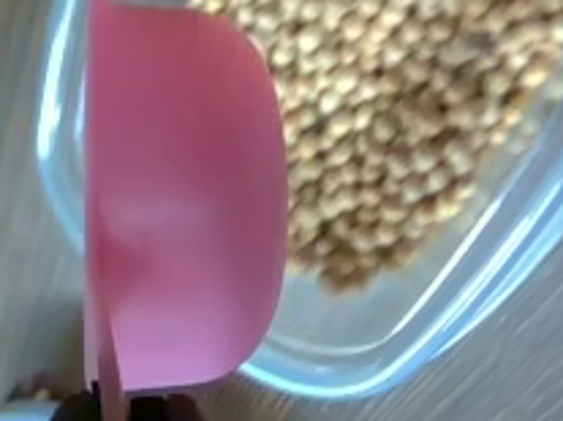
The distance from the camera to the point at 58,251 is 37.1 centimetres.
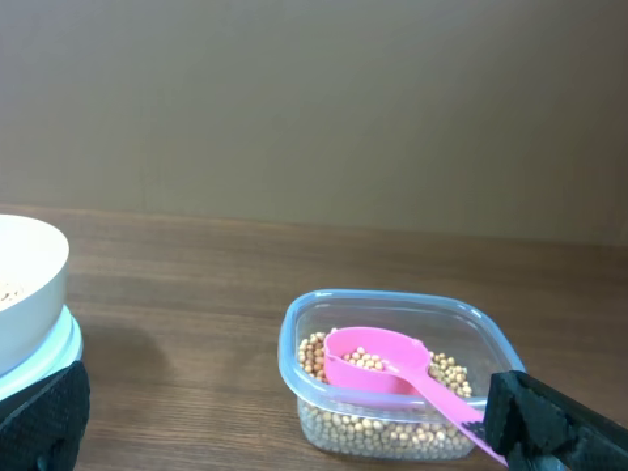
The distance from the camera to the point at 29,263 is 34.3 centimetres.
